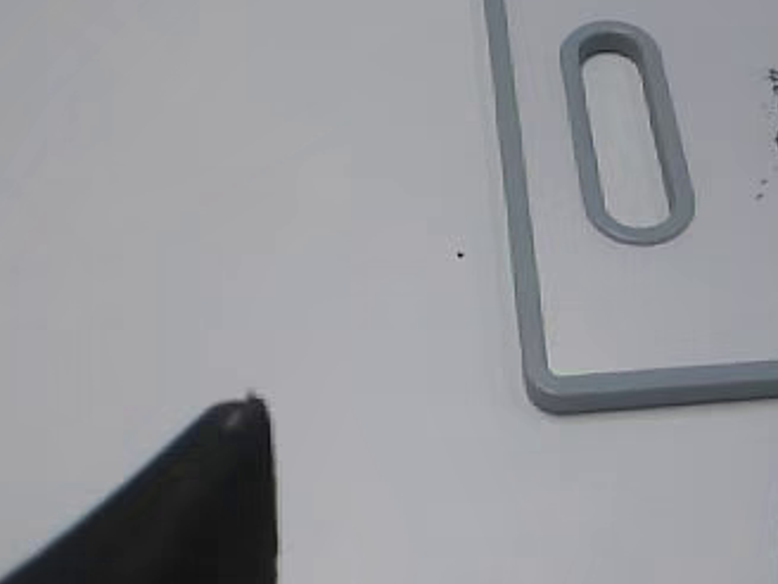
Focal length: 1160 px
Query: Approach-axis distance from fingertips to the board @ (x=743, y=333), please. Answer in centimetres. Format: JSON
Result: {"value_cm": 24.2}
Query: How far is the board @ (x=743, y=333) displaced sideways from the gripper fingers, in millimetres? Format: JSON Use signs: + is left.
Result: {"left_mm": -73}
